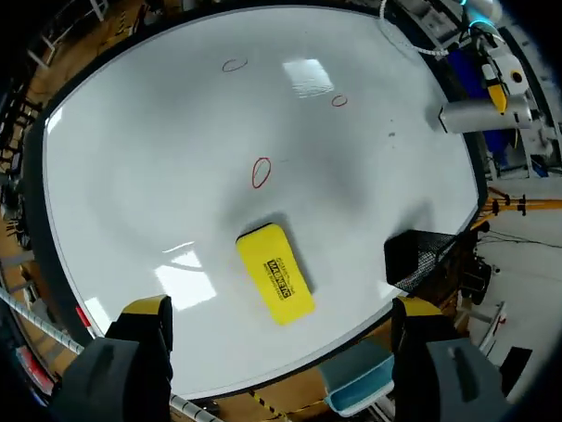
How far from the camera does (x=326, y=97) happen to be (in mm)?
233

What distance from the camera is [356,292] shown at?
24.0 cm

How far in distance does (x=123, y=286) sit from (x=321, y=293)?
0.844 ft

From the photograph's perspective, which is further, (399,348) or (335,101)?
(335,101)

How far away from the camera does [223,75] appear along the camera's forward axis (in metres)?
0.204

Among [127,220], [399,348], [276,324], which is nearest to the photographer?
[399,348]

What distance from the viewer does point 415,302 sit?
72 mm

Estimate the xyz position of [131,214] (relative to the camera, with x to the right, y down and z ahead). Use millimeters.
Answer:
(-176, 3, 181)

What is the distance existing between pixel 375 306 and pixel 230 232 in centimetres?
23.7

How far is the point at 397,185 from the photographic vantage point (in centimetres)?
25.6

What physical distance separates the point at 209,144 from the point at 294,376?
354mm

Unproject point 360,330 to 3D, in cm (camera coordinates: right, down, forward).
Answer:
(12.3, 18.4, 24.3)

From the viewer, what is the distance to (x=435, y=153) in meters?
0.283

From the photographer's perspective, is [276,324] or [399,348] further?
[276,324]

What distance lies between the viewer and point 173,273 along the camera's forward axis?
192 millimetres

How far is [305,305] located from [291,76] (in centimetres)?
29.0

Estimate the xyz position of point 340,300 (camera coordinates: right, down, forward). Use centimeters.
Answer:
(8.0, 11.9, 23.5)

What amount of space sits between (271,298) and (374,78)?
37.0 cm

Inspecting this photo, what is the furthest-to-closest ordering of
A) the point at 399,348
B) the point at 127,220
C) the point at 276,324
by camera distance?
1. the point at 276,324
2. the point at 127,220
3. the point at 399,348

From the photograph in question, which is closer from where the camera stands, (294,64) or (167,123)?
(167,123)

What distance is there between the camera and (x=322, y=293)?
22.9cm

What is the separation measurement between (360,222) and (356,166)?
73 mm

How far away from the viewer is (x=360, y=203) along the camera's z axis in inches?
9.48
